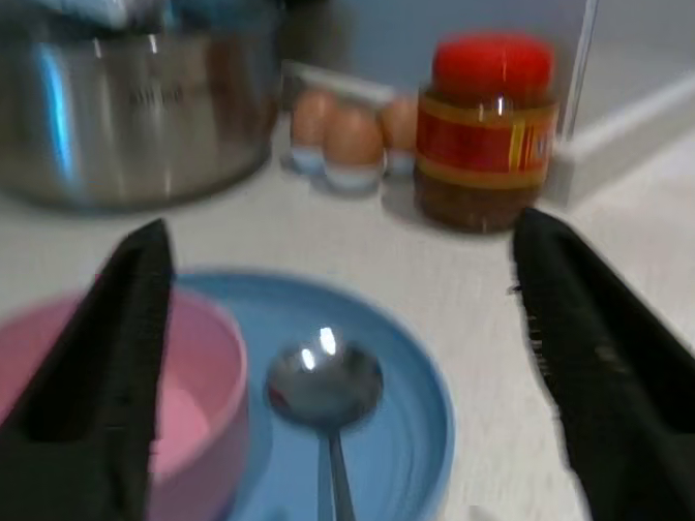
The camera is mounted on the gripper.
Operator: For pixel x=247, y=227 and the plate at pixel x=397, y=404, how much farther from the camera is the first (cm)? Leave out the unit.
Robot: 14.8
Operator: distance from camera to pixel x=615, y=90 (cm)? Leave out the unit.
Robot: 50.8
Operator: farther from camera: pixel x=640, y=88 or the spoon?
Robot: pixel x=640, y=88
